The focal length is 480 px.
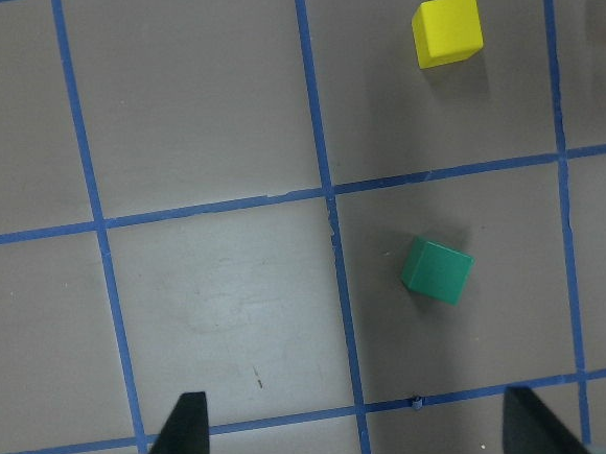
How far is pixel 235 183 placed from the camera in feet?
1.649

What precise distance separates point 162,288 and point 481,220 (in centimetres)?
34.3

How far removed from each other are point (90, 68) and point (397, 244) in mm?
362

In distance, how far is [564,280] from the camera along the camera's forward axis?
1.656ft

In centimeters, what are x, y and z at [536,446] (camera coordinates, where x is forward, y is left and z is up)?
(12.1, -5.9, -5.6)

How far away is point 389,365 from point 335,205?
0.602 feet

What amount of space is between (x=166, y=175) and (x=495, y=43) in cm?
36.1

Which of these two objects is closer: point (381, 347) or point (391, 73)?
point (391, 73)

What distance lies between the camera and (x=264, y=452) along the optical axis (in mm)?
536

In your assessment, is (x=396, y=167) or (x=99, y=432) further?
(x=99, y=432)

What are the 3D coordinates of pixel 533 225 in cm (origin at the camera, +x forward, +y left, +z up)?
(49.9, -24.1, 0.1)

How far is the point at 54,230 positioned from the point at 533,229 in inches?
19.72

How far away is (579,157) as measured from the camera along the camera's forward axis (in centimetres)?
49.0

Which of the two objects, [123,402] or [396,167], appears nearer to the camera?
[396,167]

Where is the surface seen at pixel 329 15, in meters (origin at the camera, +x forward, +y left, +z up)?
(0.481, -0.027, 0.212)

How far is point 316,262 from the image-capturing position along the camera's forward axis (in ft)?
1.673

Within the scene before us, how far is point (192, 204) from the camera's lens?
0.506m

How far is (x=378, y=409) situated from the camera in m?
0.527

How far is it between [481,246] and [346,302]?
15.3cm

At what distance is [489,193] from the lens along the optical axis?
497 mm

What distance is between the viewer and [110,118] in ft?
1.635
